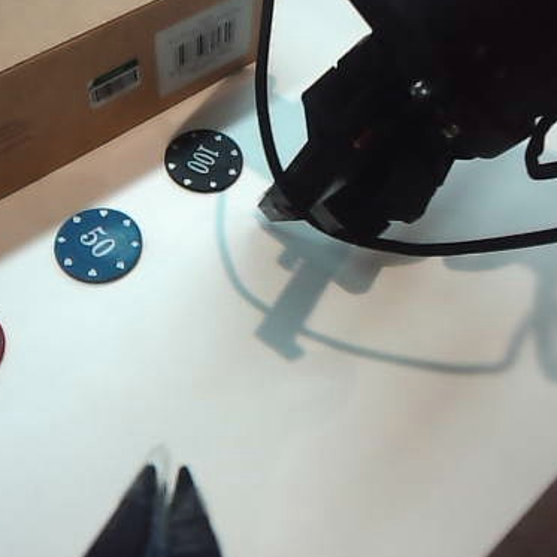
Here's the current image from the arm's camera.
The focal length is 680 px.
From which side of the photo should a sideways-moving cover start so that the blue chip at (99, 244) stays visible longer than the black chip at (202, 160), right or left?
Right.
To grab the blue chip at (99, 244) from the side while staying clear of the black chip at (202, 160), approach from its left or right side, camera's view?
Left.
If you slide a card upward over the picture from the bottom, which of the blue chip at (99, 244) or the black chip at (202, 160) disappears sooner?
The blue chip.
